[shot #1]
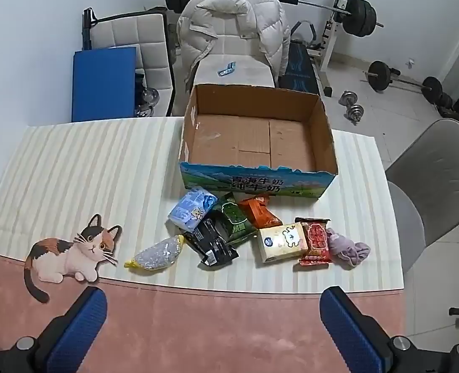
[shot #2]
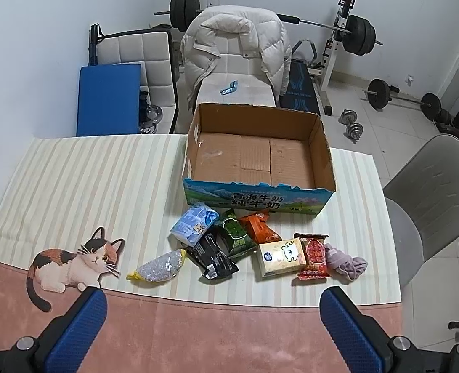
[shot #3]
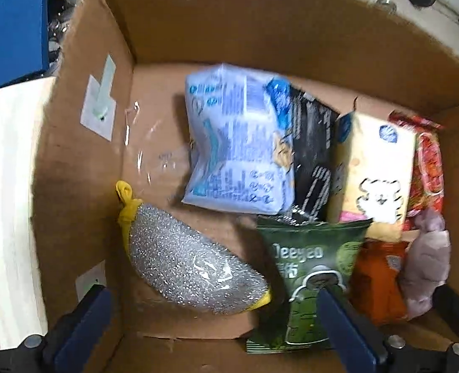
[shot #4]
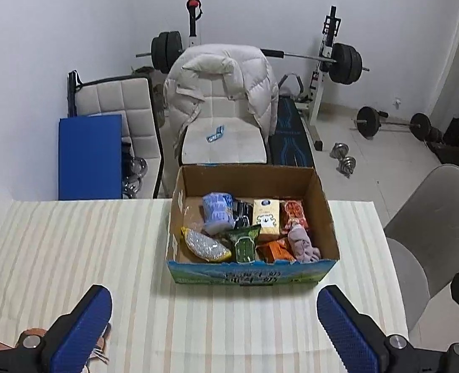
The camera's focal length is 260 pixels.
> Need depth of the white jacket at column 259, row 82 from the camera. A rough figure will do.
Depth: 127 centimeters.
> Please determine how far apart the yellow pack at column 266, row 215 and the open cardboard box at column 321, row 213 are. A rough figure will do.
Roughly 13 centimeters.
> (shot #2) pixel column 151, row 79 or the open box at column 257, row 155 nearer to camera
The open box at column 257, row 155 is the nearer one.
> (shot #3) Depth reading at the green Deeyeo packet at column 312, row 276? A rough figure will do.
About 15 centimeters.
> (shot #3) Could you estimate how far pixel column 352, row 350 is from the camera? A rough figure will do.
Depth: 7 centimeters.
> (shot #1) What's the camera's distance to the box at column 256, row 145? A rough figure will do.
Around 67 centimeters.
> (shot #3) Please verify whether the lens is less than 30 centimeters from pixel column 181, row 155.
Yes
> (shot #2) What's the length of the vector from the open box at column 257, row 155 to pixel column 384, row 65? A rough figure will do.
It's about 219 centimeters.
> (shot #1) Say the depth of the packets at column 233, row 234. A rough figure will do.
Estimated at 54 centimeters.
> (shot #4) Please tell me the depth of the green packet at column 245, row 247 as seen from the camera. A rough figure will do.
52 centimeters.
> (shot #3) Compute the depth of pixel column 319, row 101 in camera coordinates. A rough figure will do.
Around 20 centimeters.
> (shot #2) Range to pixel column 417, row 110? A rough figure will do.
It's about 215 centimeters away.
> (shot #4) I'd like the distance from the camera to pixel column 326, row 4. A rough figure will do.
Approximately 155 centimeters.
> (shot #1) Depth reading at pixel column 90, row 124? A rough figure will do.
I'd estimate 70 centimeters.
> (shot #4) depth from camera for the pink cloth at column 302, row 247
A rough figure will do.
Roughly 52 centimeters.
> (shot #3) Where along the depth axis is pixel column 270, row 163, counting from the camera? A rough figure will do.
That's 14 centimeters.
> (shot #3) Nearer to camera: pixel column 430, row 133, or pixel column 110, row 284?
Pixel column 110, row 284, I think.
